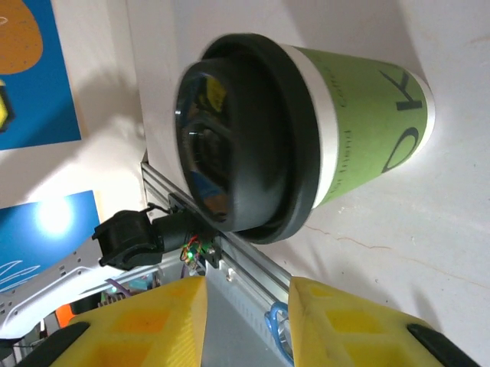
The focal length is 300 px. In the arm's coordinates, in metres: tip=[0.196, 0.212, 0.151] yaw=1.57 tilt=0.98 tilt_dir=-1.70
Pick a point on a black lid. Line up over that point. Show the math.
Black lid: pixel (247, 128)
Going straight down, the gripper lands at: (458, 194)
Offset right in the image: about -0.021 m
Offset up in the image: about 0.046 m
Image right, in the arm's axes = (cos(yaw), sin(yaw)) = (cos(1.57), sin(1.57)) = (0.001, 1.000)
Image up, in the arm's axes = (-sin(yaw), cos(yaw)) = (-1.000, 0.001)
Move = offset right * image right + offset up * image up = -0.021 * (0.001, 1.000) + 0.046 * (-1.000, 0.001) = (-0.046, -0.021) m
Goal = tip + move = (0.196, 0.212) + (-0.046, -0.021) = (0.150, 0.191) m
Distance to move = sqrt((-0.046)^2 + (-0.021)^2) = 0.051 m
Already lined up (within 0.02 m)? 0.051 >= 0.02, so no
